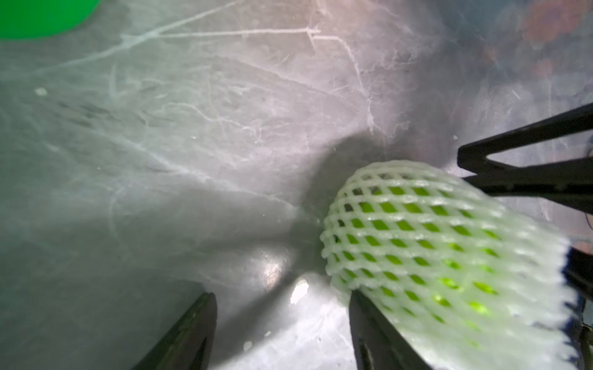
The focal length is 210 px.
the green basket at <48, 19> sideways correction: 81 millimetres left.
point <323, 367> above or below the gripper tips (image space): Below.
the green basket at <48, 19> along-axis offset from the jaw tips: 25 millimetres.
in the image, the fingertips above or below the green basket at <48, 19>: Below.
